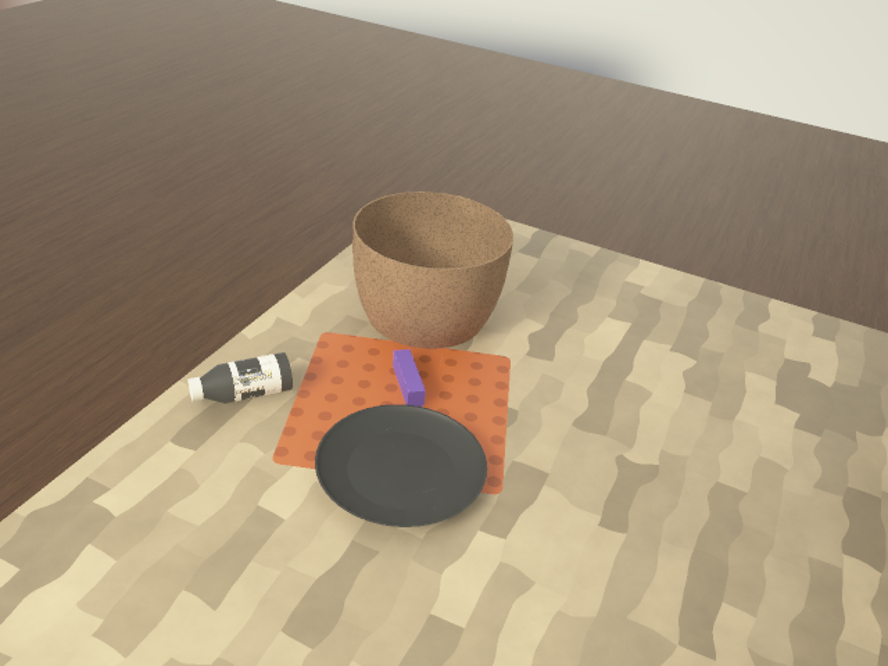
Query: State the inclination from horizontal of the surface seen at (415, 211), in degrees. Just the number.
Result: 88
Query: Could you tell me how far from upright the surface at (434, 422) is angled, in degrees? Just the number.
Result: 68
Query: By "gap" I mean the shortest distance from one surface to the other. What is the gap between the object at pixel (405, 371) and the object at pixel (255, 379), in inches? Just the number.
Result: 5.8
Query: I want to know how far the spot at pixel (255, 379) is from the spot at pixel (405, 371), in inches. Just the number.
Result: 7.9
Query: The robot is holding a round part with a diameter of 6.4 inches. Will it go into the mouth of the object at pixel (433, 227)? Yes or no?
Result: yes
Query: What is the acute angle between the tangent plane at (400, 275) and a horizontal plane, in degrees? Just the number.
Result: 89
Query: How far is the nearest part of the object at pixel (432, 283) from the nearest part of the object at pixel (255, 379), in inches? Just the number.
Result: 6.1
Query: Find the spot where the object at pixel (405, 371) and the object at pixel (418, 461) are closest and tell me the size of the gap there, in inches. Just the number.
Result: 0.5
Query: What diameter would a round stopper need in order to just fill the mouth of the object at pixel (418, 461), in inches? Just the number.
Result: 8.1
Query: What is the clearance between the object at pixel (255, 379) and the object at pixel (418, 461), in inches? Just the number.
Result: 3.5
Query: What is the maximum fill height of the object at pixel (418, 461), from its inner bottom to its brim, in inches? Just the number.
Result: 0.6
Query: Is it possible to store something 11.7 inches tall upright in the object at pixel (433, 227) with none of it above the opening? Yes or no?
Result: no
